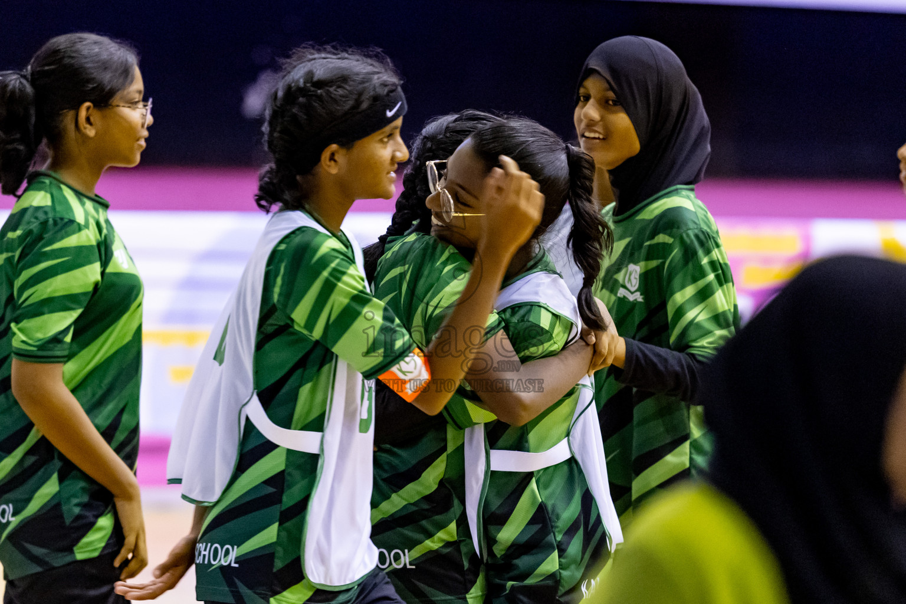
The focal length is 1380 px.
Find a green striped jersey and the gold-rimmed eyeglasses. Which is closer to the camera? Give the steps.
Green striped jersey: at (670, 316), depth: about 247.6 cm
Gold-rimmed eyeglasses: at (439, 189), depth: about 223.0 cm
Compare the depths: 223.0 < 247.6
Answer: gold-rimmed eyeglasses
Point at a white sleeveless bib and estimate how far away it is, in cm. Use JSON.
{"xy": [240, 401], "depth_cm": 199.2}
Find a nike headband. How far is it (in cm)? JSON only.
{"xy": [367, 120], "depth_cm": 208.6}
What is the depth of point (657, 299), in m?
2.52
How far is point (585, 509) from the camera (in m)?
2.31
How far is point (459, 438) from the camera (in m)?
2.25
